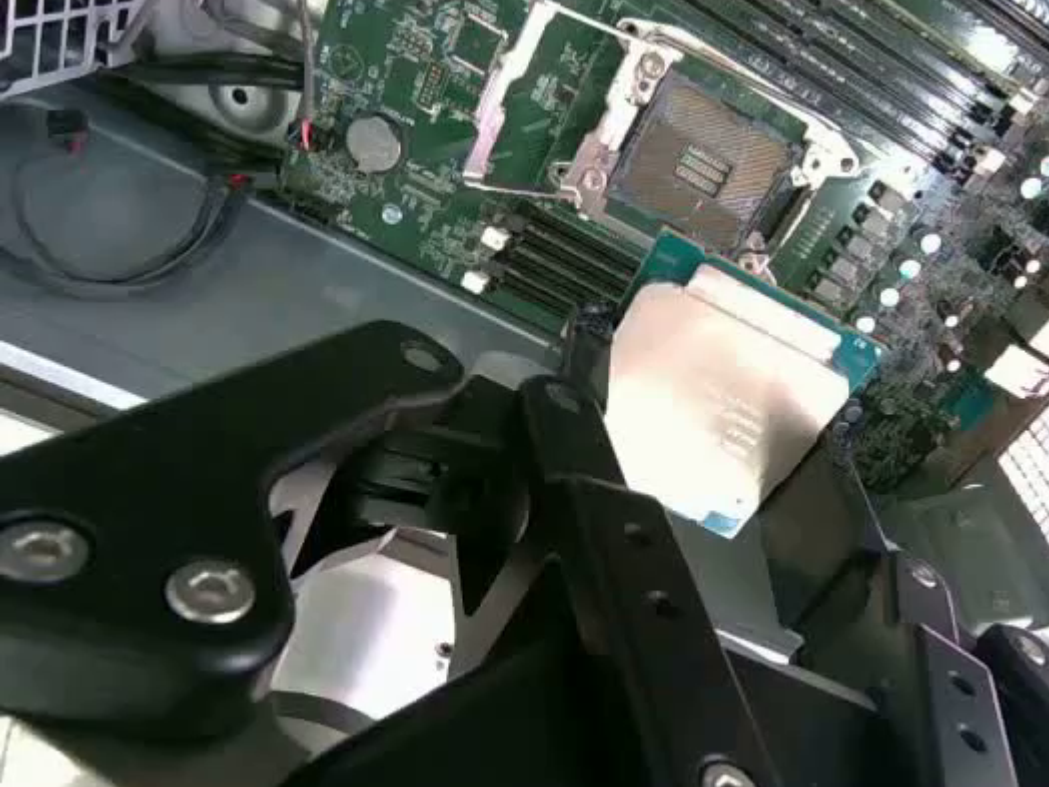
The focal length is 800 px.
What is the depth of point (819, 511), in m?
0.150
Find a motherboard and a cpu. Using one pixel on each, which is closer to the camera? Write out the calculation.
Motherboard: pixel (431, 73), depth ≈ 28.4 cm
Cpu: pixel (725, 393), depth ≈ 16.2 cm
Compare the depths: 16.2 < 28.4
Closer: cpu
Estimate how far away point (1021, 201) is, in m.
0.308
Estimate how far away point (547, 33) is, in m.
0.277
